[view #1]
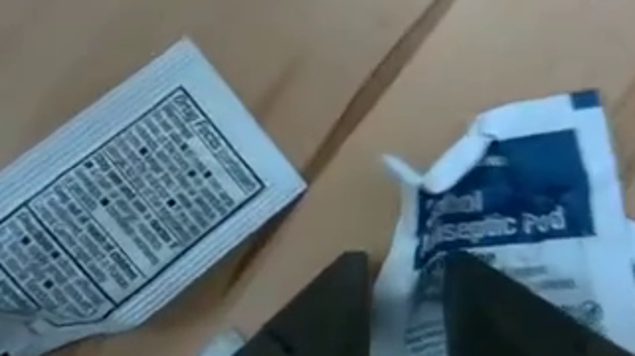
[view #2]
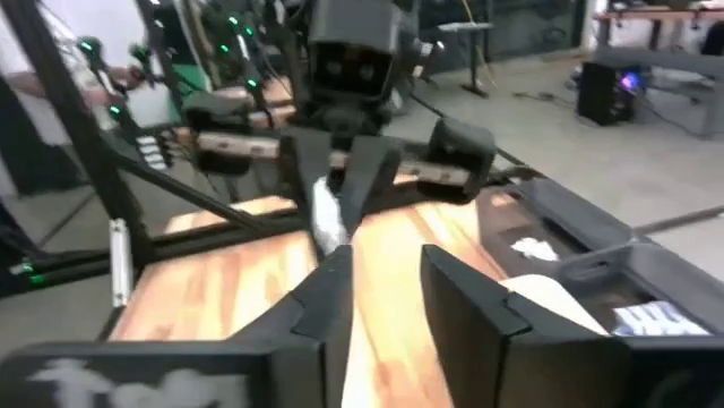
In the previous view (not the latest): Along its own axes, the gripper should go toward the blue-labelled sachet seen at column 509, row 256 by 17 mm to the right and 5 mm up.
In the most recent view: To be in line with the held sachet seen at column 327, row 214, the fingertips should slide 26 mm to the left.
